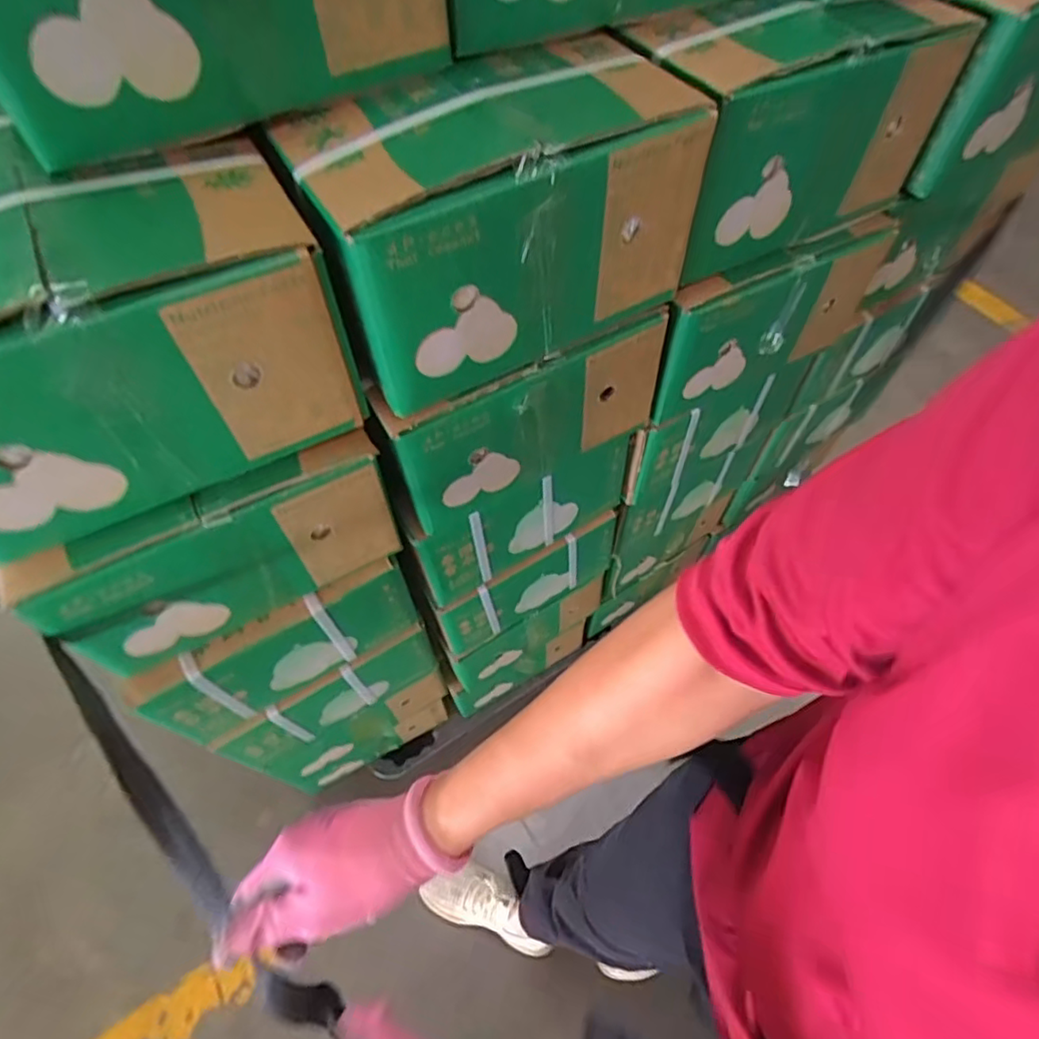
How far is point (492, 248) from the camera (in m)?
0.407
